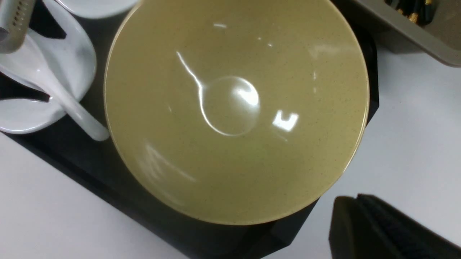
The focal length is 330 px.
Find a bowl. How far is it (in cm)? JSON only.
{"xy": [233, 107], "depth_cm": 35.2}
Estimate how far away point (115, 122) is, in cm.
26.9
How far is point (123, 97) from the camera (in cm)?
28.0
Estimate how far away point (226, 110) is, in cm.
35.1
